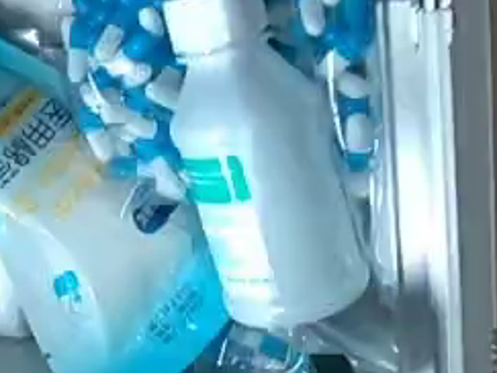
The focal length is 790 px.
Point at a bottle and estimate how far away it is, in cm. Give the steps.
Location: (250, 126)
Endpoints: (189, 177), (331, 131)
Span in pixels = √((331 − 189)² + (177 − 131)²) = 149 px
Real span ≈ 4.3 cm
Distance from the camera = focal length × real span / span in pixels = 790 × 4.3 / 149 = 22.8 cm
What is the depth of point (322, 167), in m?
0.229
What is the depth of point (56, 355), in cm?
26.1
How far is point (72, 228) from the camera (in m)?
0.259
